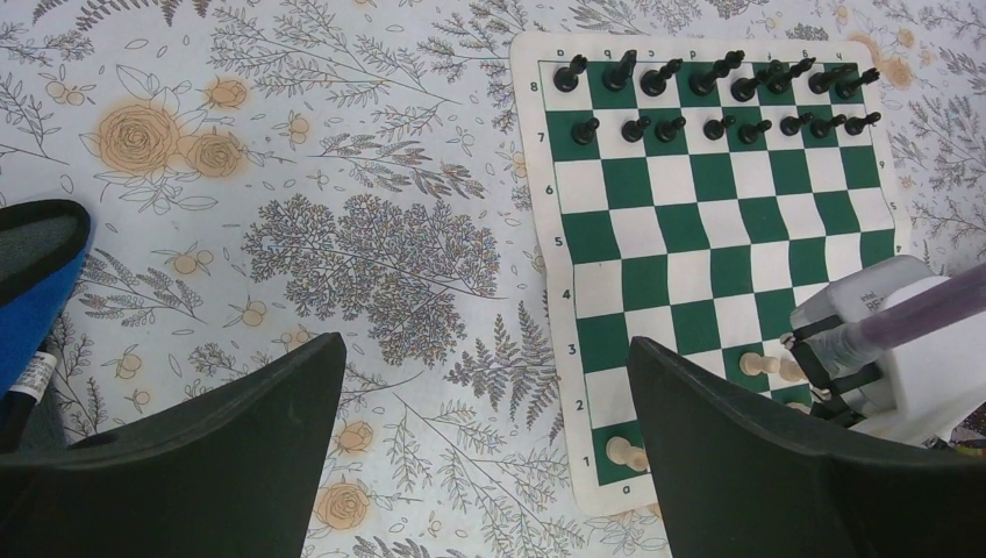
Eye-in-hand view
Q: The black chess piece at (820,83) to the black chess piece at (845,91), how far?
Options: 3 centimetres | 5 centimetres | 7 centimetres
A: 3 centimetres
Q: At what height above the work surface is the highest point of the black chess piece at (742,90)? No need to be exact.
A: 4 centimetres
